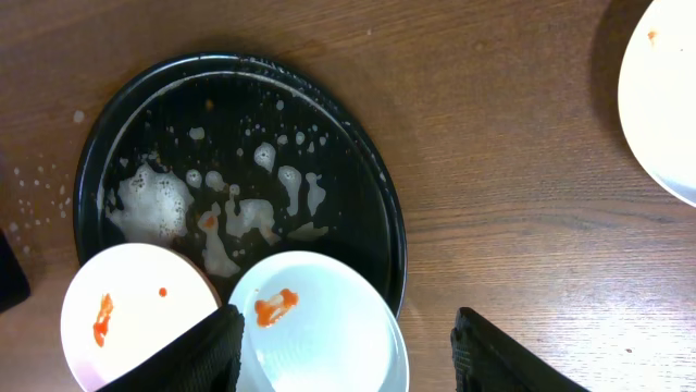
Compute the displacement from the fingertips to the white plate near (330, 348) in the end-effector frame.
Answer:
Roughly 1.5 centimeters left, 19.9 centimeters down and 17.0 centimeters forward.
